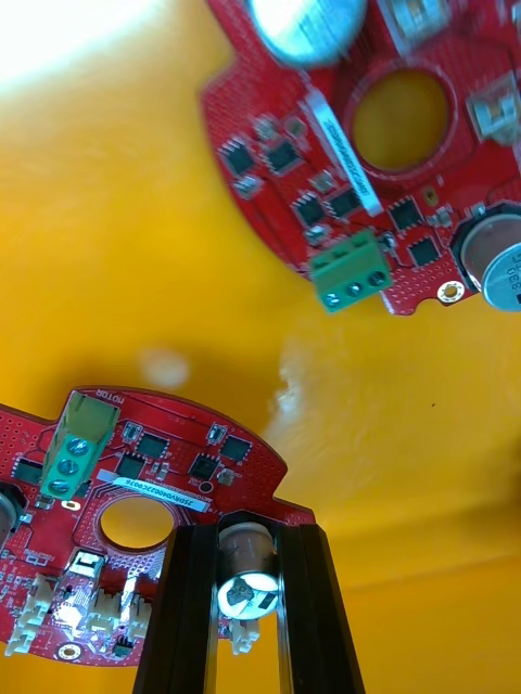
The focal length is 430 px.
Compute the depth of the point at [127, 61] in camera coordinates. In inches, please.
3.2
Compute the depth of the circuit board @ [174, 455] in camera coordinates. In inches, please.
4.0
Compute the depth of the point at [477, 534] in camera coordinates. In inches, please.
6.7
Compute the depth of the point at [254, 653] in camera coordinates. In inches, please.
7.4
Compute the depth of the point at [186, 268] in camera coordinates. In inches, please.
4.2
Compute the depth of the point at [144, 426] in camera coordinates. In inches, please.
3.8
